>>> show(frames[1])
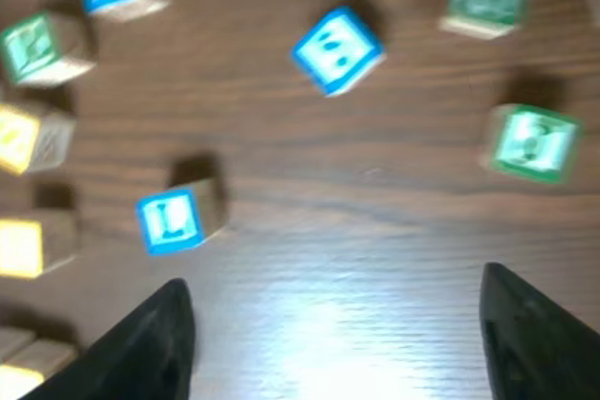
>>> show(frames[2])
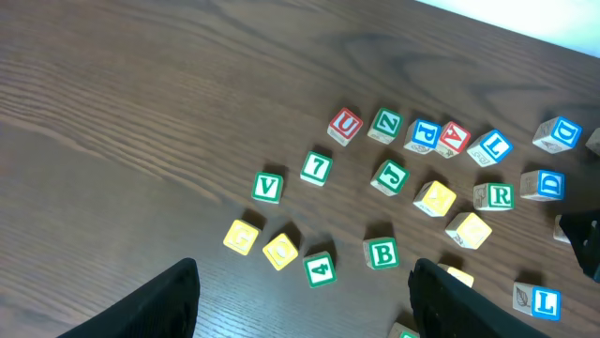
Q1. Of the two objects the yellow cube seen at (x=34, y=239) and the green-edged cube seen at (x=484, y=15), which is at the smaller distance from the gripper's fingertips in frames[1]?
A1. green-edged cube

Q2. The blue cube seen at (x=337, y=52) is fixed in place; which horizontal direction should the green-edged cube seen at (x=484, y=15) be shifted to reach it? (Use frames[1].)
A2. left

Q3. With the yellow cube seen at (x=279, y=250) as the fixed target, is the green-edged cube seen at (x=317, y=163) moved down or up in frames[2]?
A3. down

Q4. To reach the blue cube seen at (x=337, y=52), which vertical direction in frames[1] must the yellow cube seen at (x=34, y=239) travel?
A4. up

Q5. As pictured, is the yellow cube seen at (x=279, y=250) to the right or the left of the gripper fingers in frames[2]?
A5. left

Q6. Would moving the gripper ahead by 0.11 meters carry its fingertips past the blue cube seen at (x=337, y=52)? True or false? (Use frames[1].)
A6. False.

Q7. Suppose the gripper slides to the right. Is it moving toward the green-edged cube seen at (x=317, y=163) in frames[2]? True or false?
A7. True.

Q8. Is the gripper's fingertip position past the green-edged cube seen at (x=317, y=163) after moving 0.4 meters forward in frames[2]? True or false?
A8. True.

